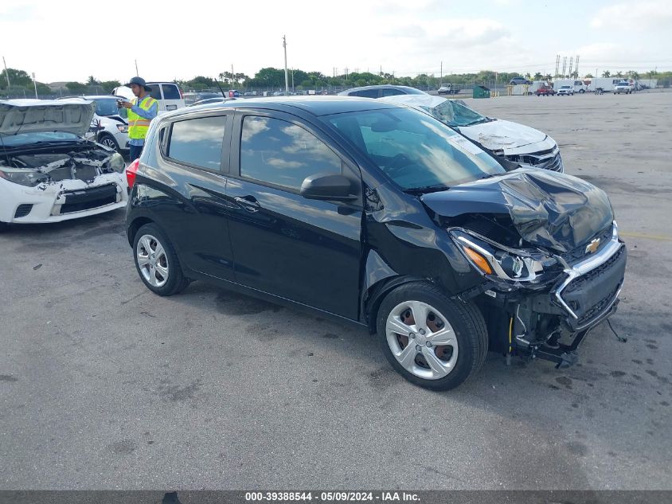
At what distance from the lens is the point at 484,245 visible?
3290mm

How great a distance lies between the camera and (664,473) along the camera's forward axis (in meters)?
2.83

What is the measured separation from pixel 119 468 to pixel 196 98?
31.6 meters

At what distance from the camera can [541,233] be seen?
133 inches

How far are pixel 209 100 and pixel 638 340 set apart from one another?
173 inches

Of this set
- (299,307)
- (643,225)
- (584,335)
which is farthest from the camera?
(643,225)

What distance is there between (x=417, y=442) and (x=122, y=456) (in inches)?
63.2

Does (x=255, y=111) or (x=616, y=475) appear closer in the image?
(x=616, y=475)

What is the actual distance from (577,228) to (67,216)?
6659 millimetres

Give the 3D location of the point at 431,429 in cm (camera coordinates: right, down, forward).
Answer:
(54, 101, 327)

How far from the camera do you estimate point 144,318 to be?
4.97m

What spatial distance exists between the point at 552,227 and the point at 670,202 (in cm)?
604

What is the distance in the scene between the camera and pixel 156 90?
19.9 m

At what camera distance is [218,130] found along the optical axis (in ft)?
15.3

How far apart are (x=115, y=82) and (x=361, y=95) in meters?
66.9

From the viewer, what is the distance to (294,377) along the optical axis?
3.91 meters

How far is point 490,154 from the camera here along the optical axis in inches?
185

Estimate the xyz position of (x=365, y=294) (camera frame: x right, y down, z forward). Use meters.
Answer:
(0.19, 0.28, 3.78)

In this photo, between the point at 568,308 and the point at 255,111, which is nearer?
the point at 568,308

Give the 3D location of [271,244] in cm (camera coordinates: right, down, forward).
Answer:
(-47, -5, 422)

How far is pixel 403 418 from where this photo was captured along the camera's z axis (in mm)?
3386

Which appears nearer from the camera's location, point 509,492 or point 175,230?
point 509,492

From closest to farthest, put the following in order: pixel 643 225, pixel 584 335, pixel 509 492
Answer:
pixel 509 492 → pixel 584 335 → pixel 643 225
